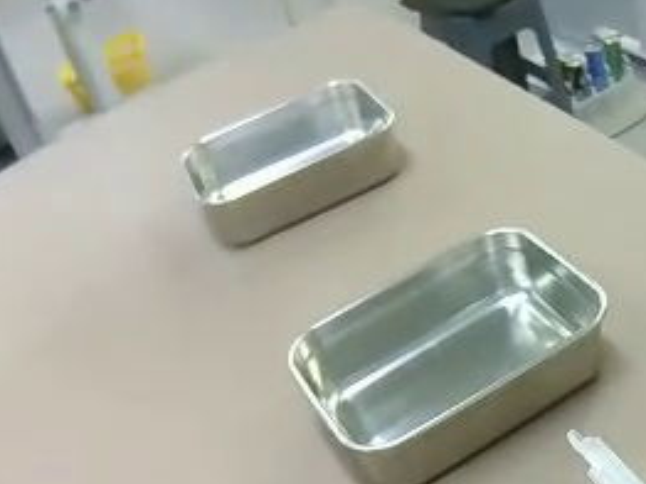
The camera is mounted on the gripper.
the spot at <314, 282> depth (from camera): 71.3 cm.
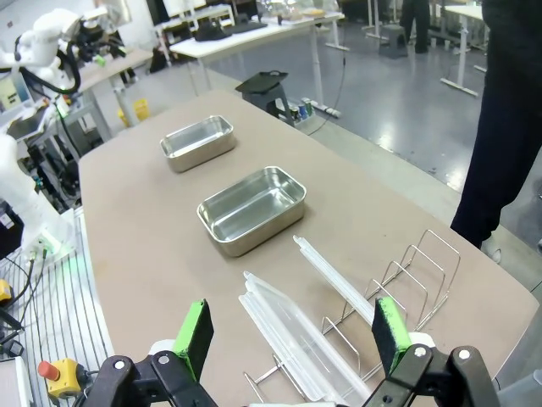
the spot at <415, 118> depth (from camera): 237.5 cm.
